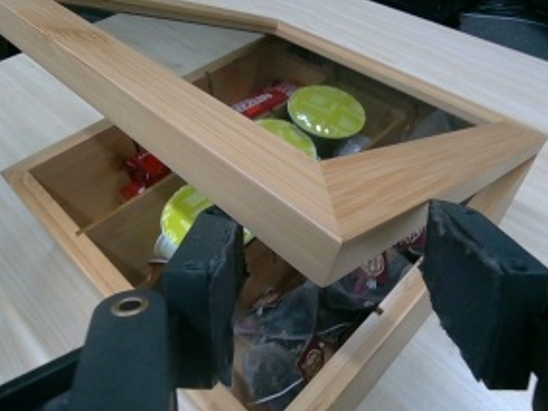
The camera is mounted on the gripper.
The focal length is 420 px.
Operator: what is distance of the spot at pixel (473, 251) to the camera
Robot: approx. 7.2 cm
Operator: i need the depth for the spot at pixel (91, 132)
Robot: approx. 27.8 cm
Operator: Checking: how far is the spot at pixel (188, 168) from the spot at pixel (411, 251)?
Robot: approx. 15.8 cm
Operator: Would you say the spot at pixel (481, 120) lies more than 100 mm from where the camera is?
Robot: yes
